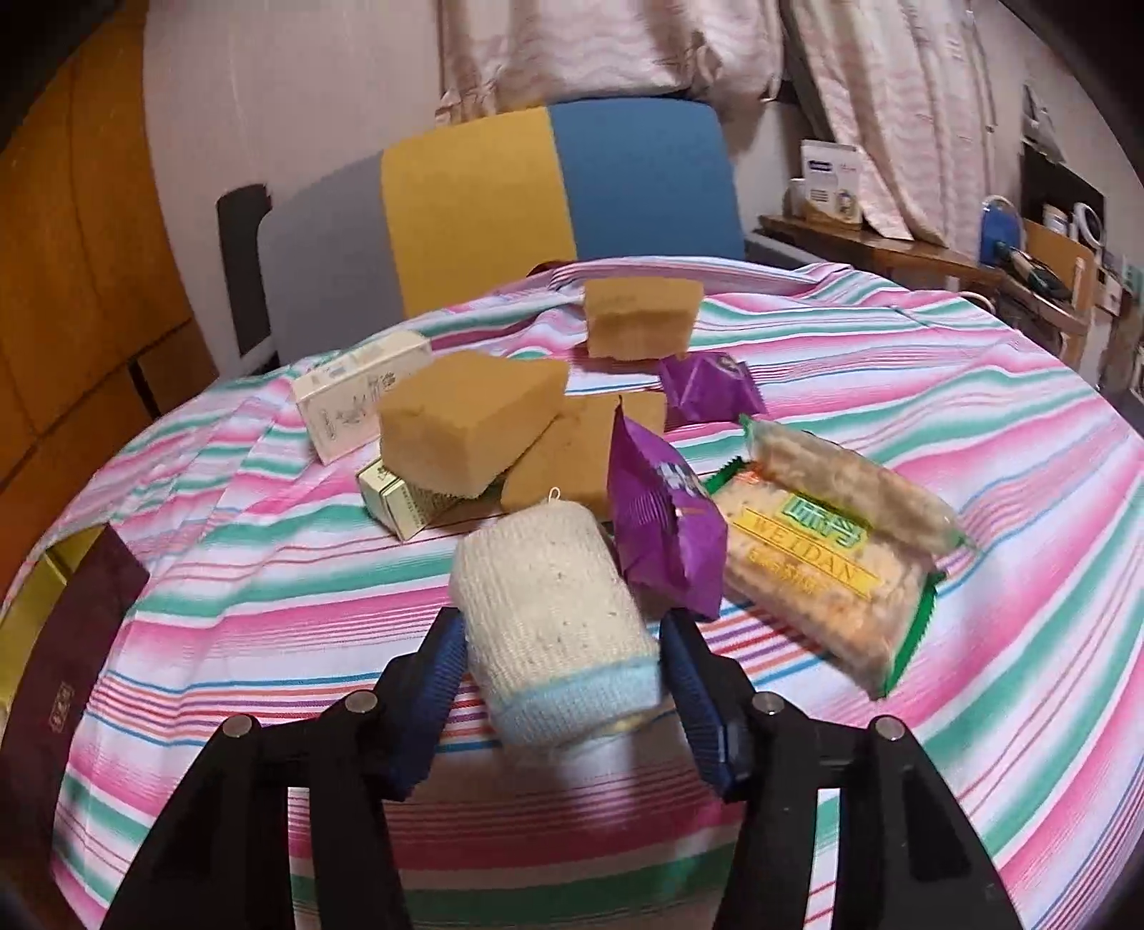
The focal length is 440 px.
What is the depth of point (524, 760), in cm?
11.1
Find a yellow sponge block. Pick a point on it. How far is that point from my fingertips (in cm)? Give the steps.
Where the fingertips would meet: pixel (565, 619), depth ≈ 12.9 cm
Yellow sponge block: pixel (462, 418), depth ≈ 15.4 cm
Ahead = object depth - fingertip depth = 15.4 - 12.9 = 2.5 cm
Right of the fingertips ≈ -3.7 cm
Down from the fingertips ≈ -6.6 cm
Distance = √(ahead² + right² + down²) = √(2.5² + (-3.7)² + (-6.6)²) = 8.0 cm
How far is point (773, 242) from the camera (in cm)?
71.8
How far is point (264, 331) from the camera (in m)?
0.919
